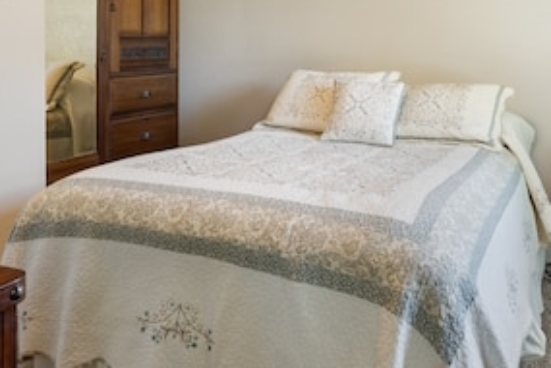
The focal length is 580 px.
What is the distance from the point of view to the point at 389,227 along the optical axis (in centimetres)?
153

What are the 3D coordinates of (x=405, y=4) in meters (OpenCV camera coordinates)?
(0.78, -1.08, 3.31)

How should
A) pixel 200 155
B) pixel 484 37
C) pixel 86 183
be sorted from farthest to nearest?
pixel 484 37
pixel 200 155
pixel 86 183

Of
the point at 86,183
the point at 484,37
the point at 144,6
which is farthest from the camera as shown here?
the point at 144,6

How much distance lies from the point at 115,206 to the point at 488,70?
2.24m

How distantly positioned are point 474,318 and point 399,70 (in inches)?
87.9

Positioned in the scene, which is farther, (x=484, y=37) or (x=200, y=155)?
(x=484, y=37)

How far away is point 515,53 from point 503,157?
2.91 ft

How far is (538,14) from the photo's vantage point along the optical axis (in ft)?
9.71

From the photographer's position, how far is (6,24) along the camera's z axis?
103 inches

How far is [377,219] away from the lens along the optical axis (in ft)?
5.16

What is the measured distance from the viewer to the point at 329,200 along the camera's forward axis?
1752 millimetres

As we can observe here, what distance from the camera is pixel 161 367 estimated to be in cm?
176

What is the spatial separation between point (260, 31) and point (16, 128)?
172cm

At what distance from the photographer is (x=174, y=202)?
5.91 ft

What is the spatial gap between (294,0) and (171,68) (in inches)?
38.7

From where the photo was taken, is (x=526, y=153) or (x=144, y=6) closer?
(x=526, y=153)

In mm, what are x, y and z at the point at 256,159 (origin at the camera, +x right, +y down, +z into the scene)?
(-71, -107, 2360)

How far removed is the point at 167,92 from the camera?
3998 mm

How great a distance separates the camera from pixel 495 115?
2.71 metres

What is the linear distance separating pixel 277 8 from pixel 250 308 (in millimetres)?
2630

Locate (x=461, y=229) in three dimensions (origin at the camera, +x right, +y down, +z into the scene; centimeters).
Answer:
(52, 12, 161)

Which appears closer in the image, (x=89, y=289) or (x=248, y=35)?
(x=89, y=289)
